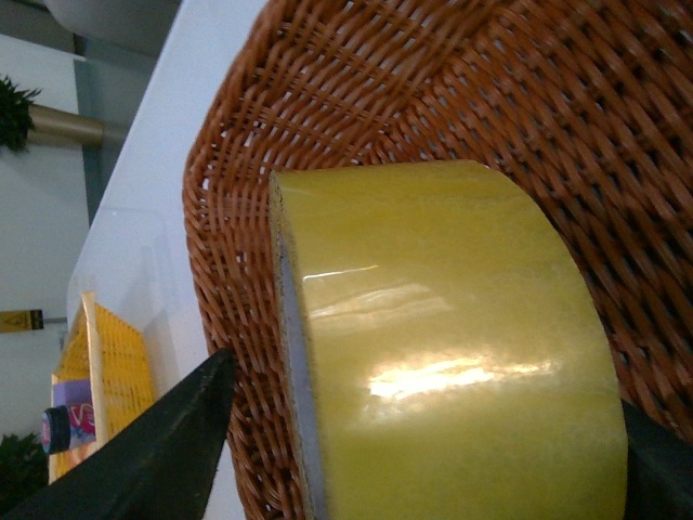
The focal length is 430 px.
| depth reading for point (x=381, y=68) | 0.165 m. |
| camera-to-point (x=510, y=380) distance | 0.067 m. |
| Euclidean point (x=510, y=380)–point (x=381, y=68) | 0.136 m. |
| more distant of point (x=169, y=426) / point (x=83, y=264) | Point (x=83, y=264). |
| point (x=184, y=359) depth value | 0.386 m. |
